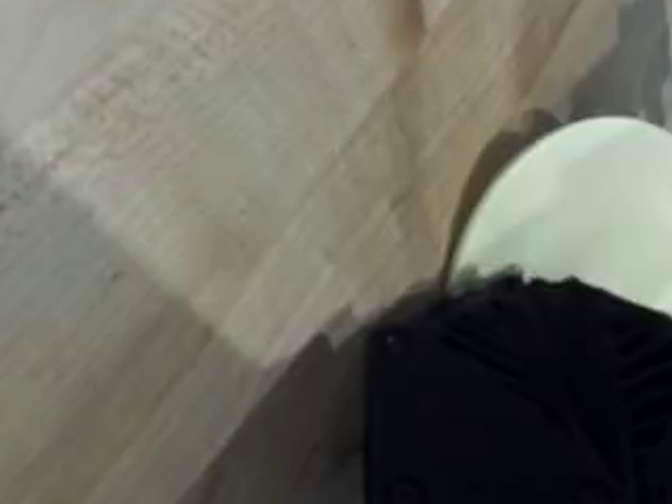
The spot at pixel <493, 327> appears at a camera distance of 17.0 cm.
In camera coordinates, the spot at pixel <423, 61> has a depth of 17.9 cm.
The distance from the camera to the spot at pixel <218, 406> is 13.7 cm.
The 3D distance between the spot at pixel <243, 417> and the spot at pixel <423, 61> comes to 9.2 cm.
